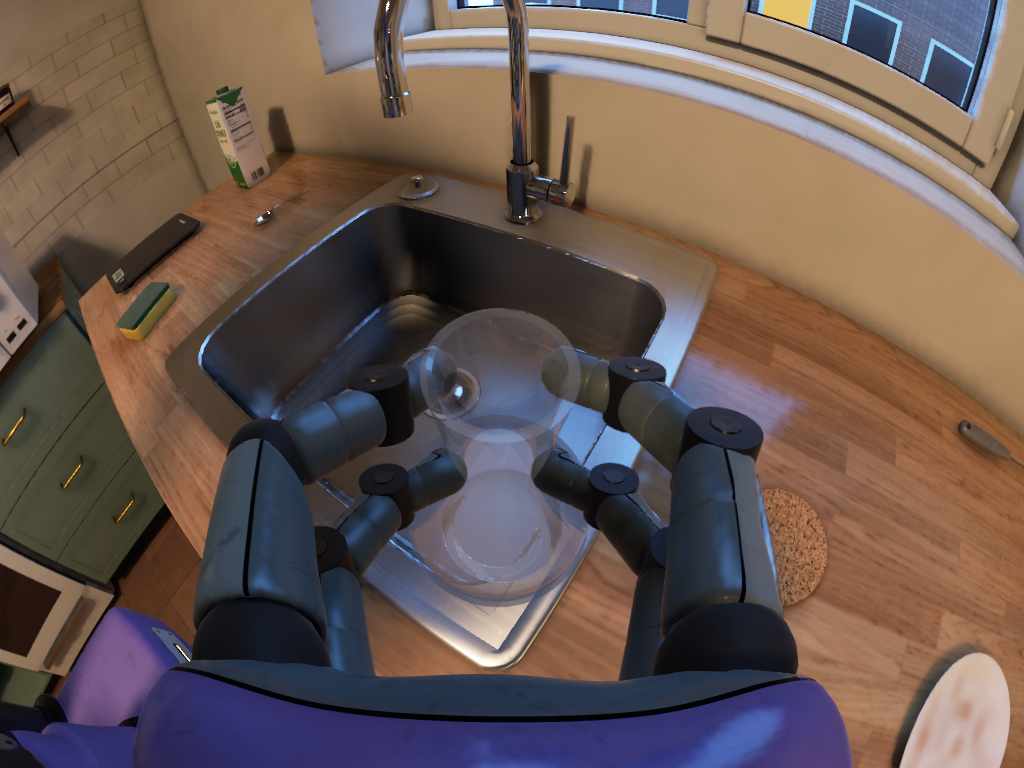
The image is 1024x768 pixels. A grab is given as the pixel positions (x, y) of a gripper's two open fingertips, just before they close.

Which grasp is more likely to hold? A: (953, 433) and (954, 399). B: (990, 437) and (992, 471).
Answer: B

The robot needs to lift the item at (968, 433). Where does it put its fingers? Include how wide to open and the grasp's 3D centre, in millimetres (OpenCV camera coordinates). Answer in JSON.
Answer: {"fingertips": [[963, 413], [968, 454]], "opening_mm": 67, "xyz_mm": [570, 62, 298]}

